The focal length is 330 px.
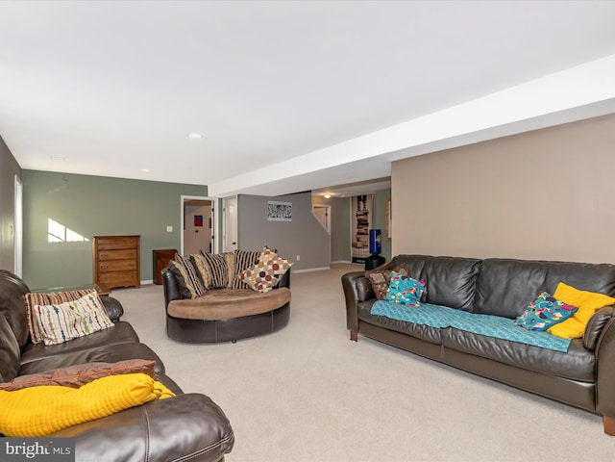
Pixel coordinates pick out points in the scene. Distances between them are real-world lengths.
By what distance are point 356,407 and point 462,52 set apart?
2.44 meters

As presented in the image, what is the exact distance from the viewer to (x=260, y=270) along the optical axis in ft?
13.5

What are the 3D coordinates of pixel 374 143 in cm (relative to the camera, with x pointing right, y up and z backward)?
(78, 102, -382)

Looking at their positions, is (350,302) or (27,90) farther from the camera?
(350,302)

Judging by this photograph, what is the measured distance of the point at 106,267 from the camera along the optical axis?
20.9 ft

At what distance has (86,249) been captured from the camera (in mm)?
6590

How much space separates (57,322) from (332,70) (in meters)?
2.68

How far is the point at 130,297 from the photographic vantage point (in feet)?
19.1

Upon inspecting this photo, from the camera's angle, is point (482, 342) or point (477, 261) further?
point (477, 261)

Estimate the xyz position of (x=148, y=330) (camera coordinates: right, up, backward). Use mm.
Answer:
(-1932, -1208, -3967)

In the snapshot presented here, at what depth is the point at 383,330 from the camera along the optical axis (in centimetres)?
322

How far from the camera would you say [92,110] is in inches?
120

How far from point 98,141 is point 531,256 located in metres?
5.13

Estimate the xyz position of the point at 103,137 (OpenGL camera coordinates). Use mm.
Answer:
(-2457, 1127, -3928)

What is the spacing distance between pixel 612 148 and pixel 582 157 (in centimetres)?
20

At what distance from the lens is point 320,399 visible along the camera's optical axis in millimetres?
2320

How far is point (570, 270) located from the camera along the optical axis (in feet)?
8.73

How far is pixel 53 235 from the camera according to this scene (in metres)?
6.27

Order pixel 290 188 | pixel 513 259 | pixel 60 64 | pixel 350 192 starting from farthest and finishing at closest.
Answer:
pixel 350 192
pixel 290 188
pixel 513 259
pixel 60 64

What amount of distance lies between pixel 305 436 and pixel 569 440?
4.95 ft

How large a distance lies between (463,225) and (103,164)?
5.65 m

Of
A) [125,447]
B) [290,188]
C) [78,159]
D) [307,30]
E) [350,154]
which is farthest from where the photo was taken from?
[290,188]
